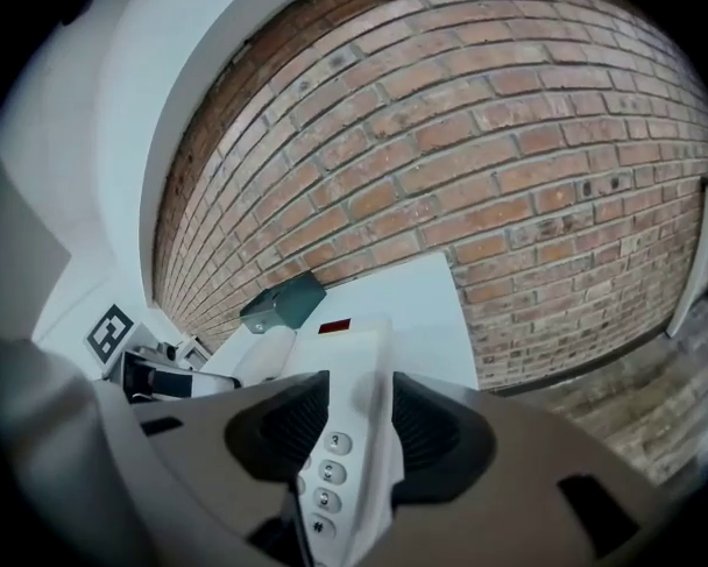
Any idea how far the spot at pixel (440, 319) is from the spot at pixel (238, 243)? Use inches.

~24.5 in

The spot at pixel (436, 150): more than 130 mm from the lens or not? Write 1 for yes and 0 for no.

1

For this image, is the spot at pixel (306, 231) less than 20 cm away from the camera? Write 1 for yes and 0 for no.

0

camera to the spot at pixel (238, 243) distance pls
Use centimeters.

~53.1 cm

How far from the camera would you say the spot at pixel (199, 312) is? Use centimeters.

~101.4 cm

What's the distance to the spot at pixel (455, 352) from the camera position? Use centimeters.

~18.4 cm

